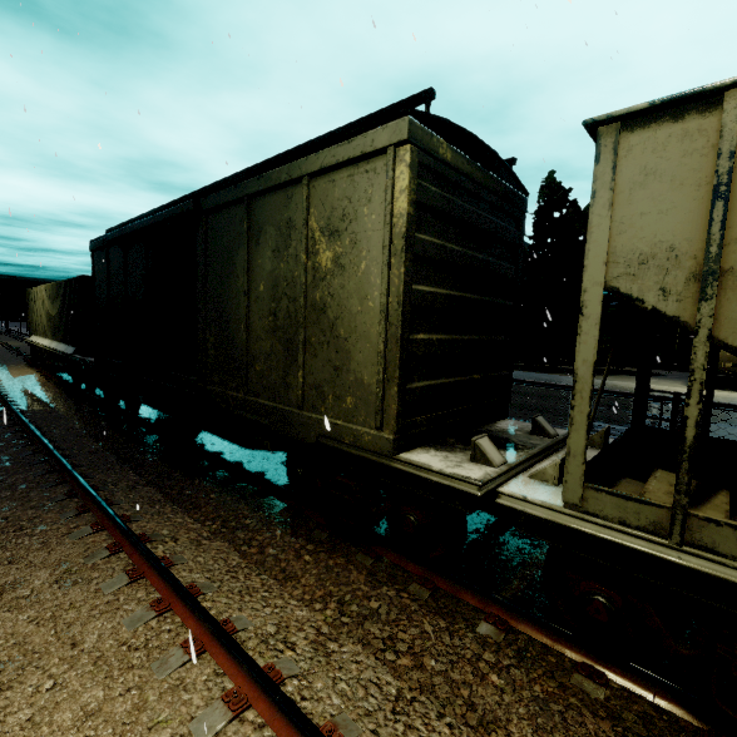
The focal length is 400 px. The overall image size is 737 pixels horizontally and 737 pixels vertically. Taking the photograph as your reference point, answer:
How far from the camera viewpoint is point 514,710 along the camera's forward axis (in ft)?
10.1

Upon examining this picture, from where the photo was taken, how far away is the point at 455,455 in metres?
4.40

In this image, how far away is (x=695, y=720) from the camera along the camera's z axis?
3.01 metres

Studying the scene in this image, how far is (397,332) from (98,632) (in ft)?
12.8

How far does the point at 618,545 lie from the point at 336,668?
245 centimetres

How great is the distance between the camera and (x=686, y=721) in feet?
10.0

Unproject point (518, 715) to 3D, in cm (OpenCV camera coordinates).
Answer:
(112, 260, 306)

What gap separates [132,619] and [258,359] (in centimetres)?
335

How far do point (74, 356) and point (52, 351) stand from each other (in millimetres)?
4109

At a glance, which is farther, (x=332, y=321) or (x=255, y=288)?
(x=255, y=288)

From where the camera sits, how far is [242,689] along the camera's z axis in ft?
9.83

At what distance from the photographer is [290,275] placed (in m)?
5.25

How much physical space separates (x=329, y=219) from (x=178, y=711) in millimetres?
4709

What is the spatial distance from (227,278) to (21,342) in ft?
140

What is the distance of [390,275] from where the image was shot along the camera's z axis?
416 cm

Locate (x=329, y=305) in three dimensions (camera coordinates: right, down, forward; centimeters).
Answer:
(-48, -77, 479)

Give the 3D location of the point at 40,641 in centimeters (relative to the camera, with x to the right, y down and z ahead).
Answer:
(-285, 236, 338)

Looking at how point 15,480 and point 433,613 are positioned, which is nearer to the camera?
point 433,613

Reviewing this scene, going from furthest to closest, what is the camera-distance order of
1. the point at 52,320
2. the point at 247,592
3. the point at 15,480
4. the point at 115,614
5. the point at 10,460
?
1. the point at 52,320
2. the point at 10,460
3. the point at 15,480
4. the point at 247,592
5. the point at 115,614

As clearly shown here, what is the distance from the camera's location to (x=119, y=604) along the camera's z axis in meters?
3.86

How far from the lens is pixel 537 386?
933 inches

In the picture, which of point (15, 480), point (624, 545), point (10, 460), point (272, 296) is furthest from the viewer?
point (10, 460)

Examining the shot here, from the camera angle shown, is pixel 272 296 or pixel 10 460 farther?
pixel 10 460
